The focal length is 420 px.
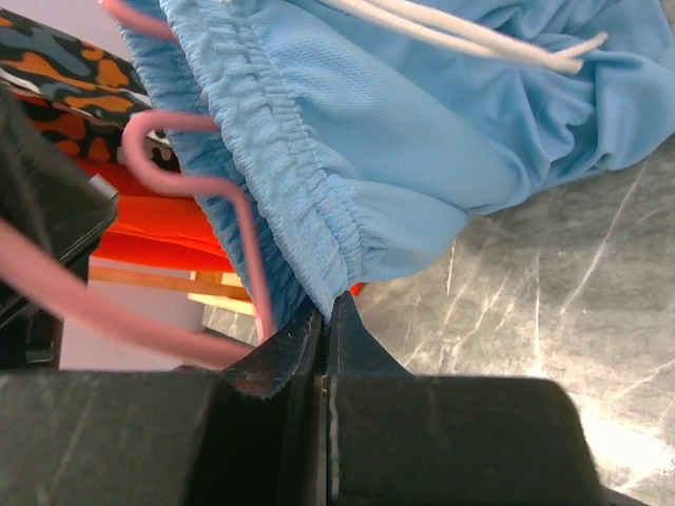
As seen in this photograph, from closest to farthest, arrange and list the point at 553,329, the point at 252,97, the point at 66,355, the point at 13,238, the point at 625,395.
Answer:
1. the point at 13,238
2. the point at 252,97
3. the point at 625,395
4. the point at 553,329
5. the point at 66,355

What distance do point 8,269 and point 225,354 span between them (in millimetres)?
47

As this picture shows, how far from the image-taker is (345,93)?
5.58 inches

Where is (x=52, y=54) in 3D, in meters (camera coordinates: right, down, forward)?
(-0.217, -0.145, 0.302)

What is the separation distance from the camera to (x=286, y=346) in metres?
0.09

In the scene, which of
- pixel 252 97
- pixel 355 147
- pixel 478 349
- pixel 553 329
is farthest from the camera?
pixel 478 349

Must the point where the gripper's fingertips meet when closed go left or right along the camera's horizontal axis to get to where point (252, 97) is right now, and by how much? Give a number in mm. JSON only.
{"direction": "left", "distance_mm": 22}

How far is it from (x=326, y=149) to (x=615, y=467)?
26.7 cm

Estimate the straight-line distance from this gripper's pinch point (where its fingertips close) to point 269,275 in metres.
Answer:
0.03

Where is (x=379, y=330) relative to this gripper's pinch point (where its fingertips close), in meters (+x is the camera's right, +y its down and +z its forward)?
(0.039, 0.062, 0.271)

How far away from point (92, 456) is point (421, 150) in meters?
0.16

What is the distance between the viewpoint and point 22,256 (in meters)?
0.08

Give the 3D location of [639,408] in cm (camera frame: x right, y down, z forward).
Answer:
(17.9, 9.6, 24.9)

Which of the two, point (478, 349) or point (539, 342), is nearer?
point (539, 342)

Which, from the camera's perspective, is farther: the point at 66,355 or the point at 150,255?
the point at 66,355

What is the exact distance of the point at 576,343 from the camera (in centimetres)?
28.1

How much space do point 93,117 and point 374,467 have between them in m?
0.31

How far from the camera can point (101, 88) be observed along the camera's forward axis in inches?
11.56

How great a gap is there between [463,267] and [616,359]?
0.13m

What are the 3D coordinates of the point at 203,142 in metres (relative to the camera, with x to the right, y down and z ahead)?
(-0.048, -0.037, 0.140)

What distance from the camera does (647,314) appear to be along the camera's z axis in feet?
0.83

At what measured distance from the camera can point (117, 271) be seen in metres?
0.48

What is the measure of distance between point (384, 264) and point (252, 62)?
84 millimetres

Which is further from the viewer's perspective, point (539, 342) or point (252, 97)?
point (539, 342)

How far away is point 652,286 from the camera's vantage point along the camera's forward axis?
0.836 ft

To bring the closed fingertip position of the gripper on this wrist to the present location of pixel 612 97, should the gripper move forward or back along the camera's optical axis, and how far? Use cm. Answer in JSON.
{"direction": "forward", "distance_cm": 7.0}

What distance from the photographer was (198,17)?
11.7 cm
